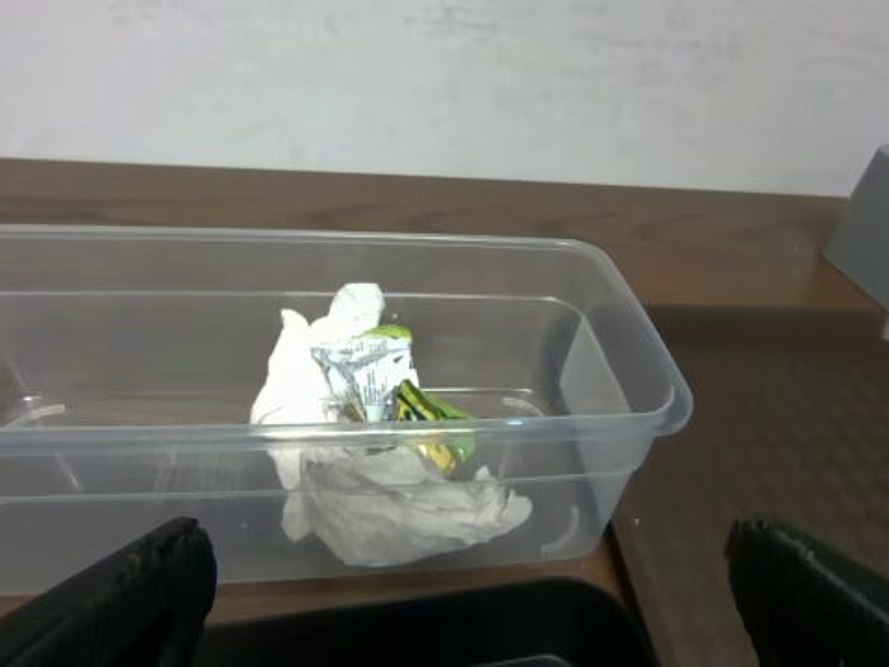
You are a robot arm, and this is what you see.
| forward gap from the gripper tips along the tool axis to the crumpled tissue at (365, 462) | 10 centimetres |
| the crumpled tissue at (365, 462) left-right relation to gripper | Left |
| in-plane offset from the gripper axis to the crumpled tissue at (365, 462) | 3 centimetres to the left and 6 centimetres down |
